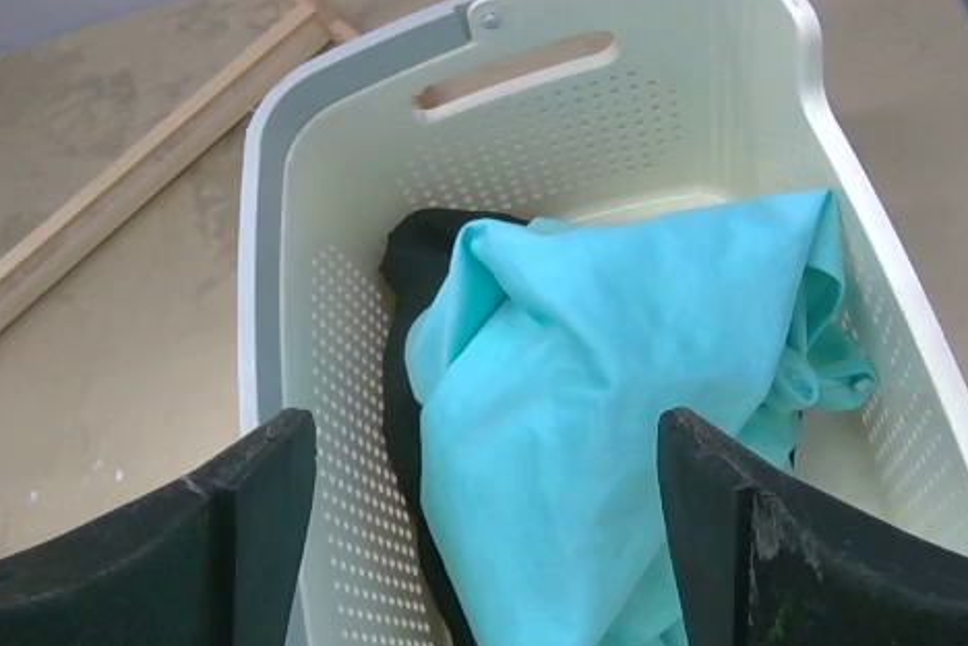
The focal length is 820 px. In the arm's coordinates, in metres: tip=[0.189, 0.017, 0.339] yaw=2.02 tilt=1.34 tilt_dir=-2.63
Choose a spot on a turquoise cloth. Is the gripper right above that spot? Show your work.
Turquoise cloth: pixel (563, 332)
Going straight down, the gripper lands at: (630, 587)
Error right in the picture ~ -0.017 m
Error up in the picture ~ 0.099 m
Picture right, in the arm's axes = (cos(yaw), sin(yaw)) = (cos(2.02), sin(2.02)) = (-0.434, 0.901)
Picture up, in the arm's axes = (-sin(yaw), cos(yaw)) = (-0.901, -0.434)
Move = error right * picture right + error up * picture up = -0.017 * (-0.434, 0.901) + 0.099 * (-0.901, -0.434) = (-0.082, -0.058) m
Goal = tip + move = (0.189, 0.017) + (-0.082, -0.058) = (0.107, -0.041) m
Length of the move = sqrt((-0.082)**2 + (-0.058)**2) = 0.100 m
Lined up (within 0.02 m)? 0.100 >= 0.02, so no
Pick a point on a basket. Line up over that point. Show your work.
Basket: pixel (696, 108)
Going straight down, the gripper lands at: (630, 587)
Error right in the picture ~ 0.052 m
Error up in the picture ~ 0.262 m
Picture right, in the arm's axes = (cos(yaw), sin(yaw)) = (cos(2.02), sin(2.02)) = (-0.434, 0.901)
Picture up, in the arm's axes = (-sin(yaw), cos(yaw)) = (-0.901, -0.434)
Move = error right * picture right + error up * picture up = 0.052 * (-0.434, 0.901) + 0.262 * (-0.901, -0.434) = (-0.259, -0.067) m
Goal = tip + move = (0.189, 0.017) + (-0.259, -0.067) = (-0.070, -0.050) m
Length of the move = sqrt((-0.259)**2 + (-0.067)**2) = 0.268 m
Lined up to begin with (within 0.02 m)? 0.268 >= 0.02, so no
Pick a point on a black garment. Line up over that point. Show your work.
Black garment: pixel (416, 263)
Going straight down, the gripper lands at: (630, 587)
Error right in the picture ~ -0.116 m
Error up in the picture ~ 0.192 m
Picture right, in the arm's axes = (cos(yaw), sin(yaw)) = (cos(2.02), sin(2.02)) = (-0.434, 0.901)
Picture up, in the arm's axes = (-sin(yaw), cos(yaw)) = (-0.901, -0.434)
Move = error right * picture right + error up * picture up = -0.116 * (-0.434, 0.901) + 0.192 * (-0.901, -0.434) = (-0.123, -0.188) m
Goal = tip + move = (0.189, 0.017) + (-0.123, -0.188) = (0.066, -0.171) m
Length of the move = sqrt((-0.123)**2 + (-0.188)**2) = 0.225 m
Lined up to begin with (within 0.02 m)? 0.225 >= 0.02, so no
